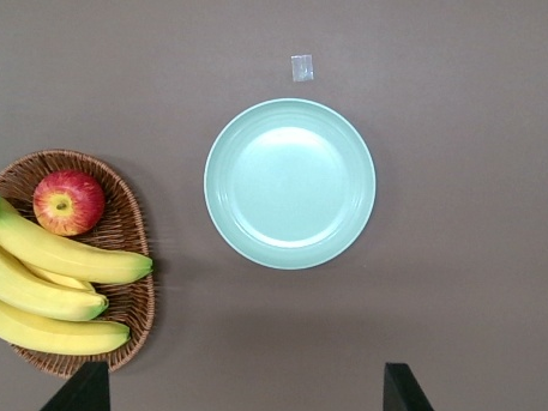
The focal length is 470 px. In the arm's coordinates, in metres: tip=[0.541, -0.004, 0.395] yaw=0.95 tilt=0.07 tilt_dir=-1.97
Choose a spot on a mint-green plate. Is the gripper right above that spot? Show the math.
Mint-green plate: at (288, 170)
Spot straight below the gripper: (292, 214)
Error right in the image ≈ -0.005 m
Error up in the image ≈ 0.052 m
Image right, in the arm's axes = (cos(yaw), sin(yaw)) = (cos(0.95), sin(0.95)) = (0.582, 0.813)
Image up, in the arm's axes = (-sin(yaw), cos(yaw)) = (-0.813, 0.582)
Move = error right · image right + error up · image up = -0.005 · (0.582, 0.813) + 0.052 · (-0.813, 0.582) = (-0.045, 0.026) m
New position = tip + move = (0.541, -0.004) + (-0.045, 0.026) = (0.496, 0.022) m
Length of the move = √((-0.045)² + 0.026²) = 0.052 m
Lined up (within 0.02 m)? 0.052 ≥ 0.02, so no
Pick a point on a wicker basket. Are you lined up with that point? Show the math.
Wicker basket: at (120, 230)
Spot straight below the gripper: (292, 214)
Error right in the image ≈ -0.212 m
Error up in the image ≈ -0.019 m
Image right, in the arm's axes = (cos(yaw), sin(yaw)) = (cos(0.95), sin(0.95)) = (0.582, 0.813)
Image up, in the arm's axes = (-sin(yaw), cos(yaw)) = (-0.813, 0.582)
Move = error right · image right + error up · image up = -0.212 · (0.582, 0.813) + (-0.019) · (-0.813, 0.582) = (-0.108, -0.183) m
New position = tip + move = (0.541, -0.004) + (-0.108, -0.183) = (0.433, -0.187) m
Length of the move = √((-0.108)² + (-0.183)²) = 0.212 m
Lined up (within 0.02 m)? 0.212 ≥ 0.02, so no
